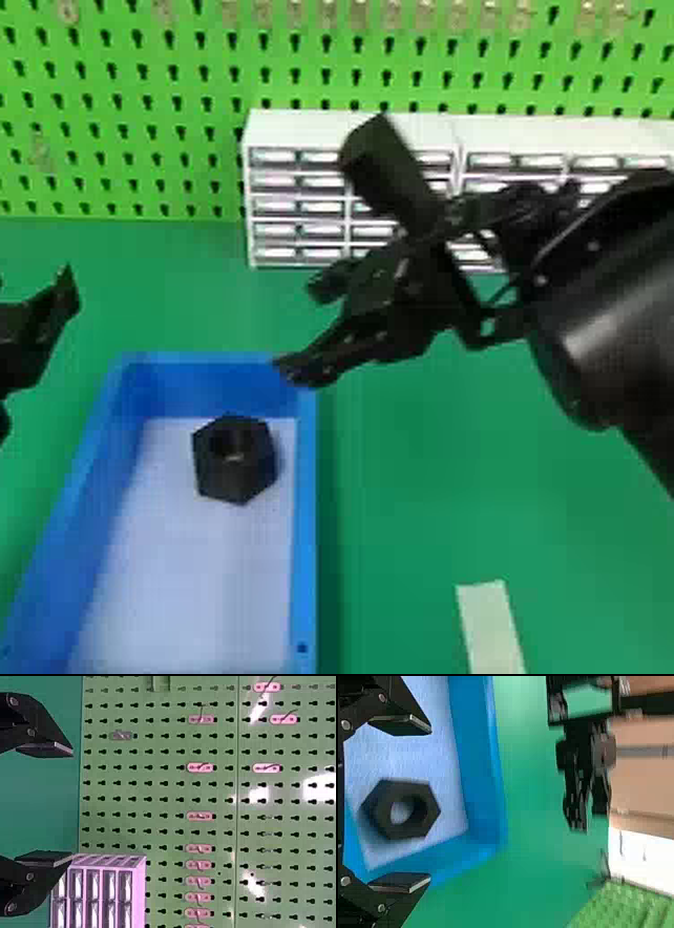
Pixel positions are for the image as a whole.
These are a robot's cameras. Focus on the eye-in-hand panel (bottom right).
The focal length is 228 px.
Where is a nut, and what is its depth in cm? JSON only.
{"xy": [418, 826], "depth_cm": 35.7}
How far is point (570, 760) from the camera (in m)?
0.283
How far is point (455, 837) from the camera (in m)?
0.434
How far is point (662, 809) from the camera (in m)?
2.191
